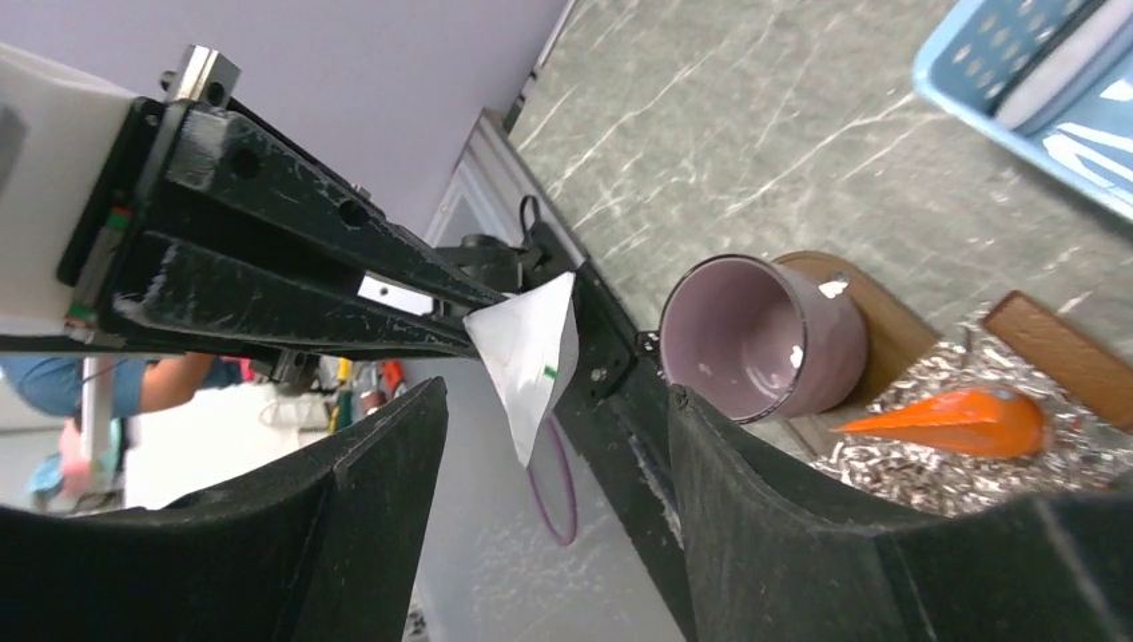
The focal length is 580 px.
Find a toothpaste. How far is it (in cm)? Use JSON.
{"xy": [955, 417], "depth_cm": 18.8}
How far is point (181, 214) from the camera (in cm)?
14.4
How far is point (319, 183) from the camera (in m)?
0.16
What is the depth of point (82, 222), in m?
0.14
